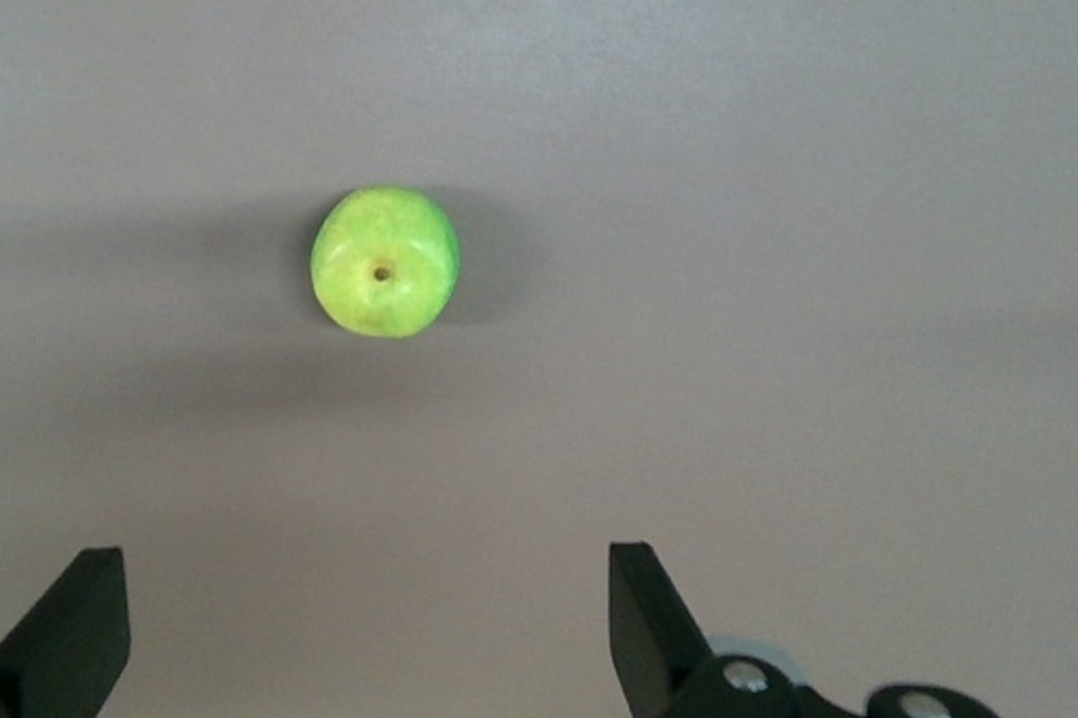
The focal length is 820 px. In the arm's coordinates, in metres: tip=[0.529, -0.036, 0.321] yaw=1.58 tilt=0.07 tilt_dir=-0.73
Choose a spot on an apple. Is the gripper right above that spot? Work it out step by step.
Apple: pixel (386, 246)
Where the gripper would land: (418, 294)
Error right in the image ≈ -0.017 m
Error up in the image ≈ 0.024 m
Image right, in the arm's axes = (cos(yaw), sin(yaw)) = (cos(1.58), sin(1.58)) = (-0.009, 1.000)
Image up, in the arm's axes = (-sin(yaw), cos(yaw)) = (-1.000, -0.009)
Move = error right × image right + error up × image up = -0.017 × (-0.009, 1.000) + 0.024 × (-1.000, -0.009) = (-0.024, -0.017) m
Target = tip + move = (0.529, -0.036) + (-0.024, -0.017) = (0.505, -0.053) m
Length of the move = √((-0.024)² + (-0.017)²) = 0.029 m
Lined up (within 0.02 m)? 0.029 ≥ 0.02, so no
